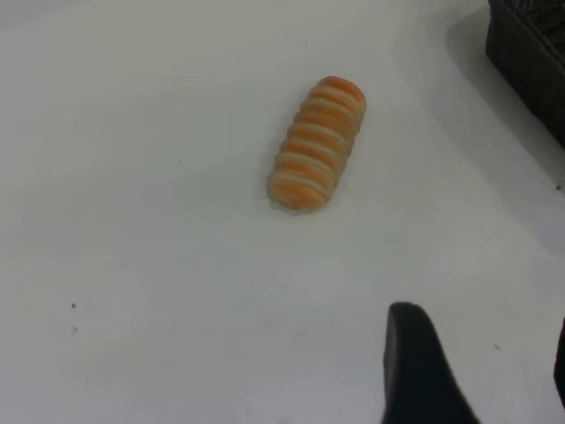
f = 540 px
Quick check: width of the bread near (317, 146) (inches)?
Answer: about 2.5 in
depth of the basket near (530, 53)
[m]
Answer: about 0.531 m
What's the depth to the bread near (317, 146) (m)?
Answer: about 0.504 m
